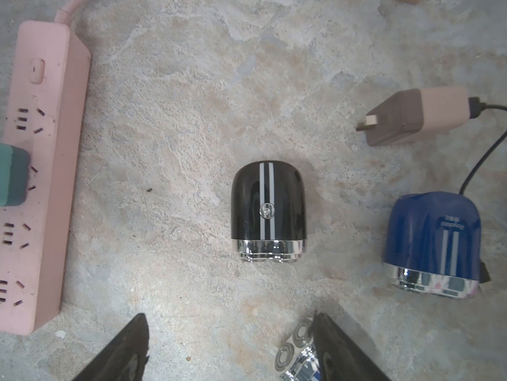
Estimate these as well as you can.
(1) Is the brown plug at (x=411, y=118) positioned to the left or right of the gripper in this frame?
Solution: right
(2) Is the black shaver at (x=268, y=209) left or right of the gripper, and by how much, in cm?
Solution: right: 2.6
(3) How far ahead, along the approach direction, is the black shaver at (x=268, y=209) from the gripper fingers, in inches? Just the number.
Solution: 2.8
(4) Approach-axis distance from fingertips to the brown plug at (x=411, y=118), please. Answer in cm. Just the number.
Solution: 8.7
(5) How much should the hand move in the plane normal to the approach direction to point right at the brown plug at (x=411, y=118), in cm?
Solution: right: 11.8; up: 7.0
